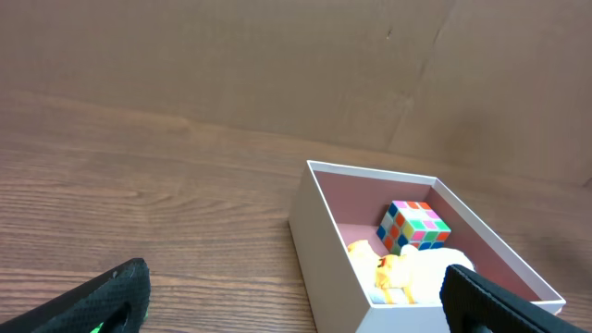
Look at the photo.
The lateral correction needed for the colour-tiled puzzle cube is to the right.
The distance between the lens and the colour-tiled puzzle cube is 34.5 cm.
